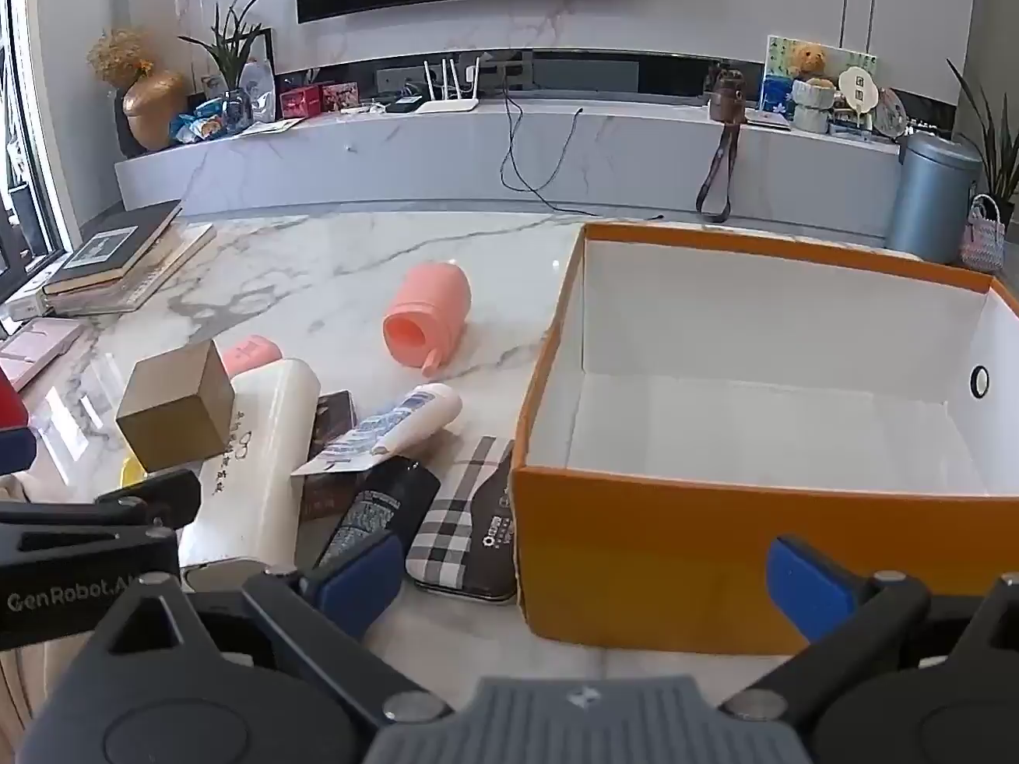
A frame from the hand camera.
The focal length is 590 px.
<question>Can you confirm whether the pink cylinder container located at 425,320 is narrower than 14 cm?</question>
<answer>Yes.</answer>
<question>Given that the orange box located at 728,390 won't move, must the brown carton located at 174,414 go left or right to reach it?</question>
<answer>Right.</answer>
<question>For the brown carton located at 174,414 to reach the location of the pink cylinder container located at 425,320, what distances along the camera's left/right, up/down and forward/back are needed?</question>
<answer>10.6 cm to the right, 6.4 cm up and 14.5 cm forward.</answer>
<question>Using the orange box located at 728,390 as the baseline, is the brown carton located at 174,414 closer to the camera or farther from it?</question>
<answer>Closer.</answer>
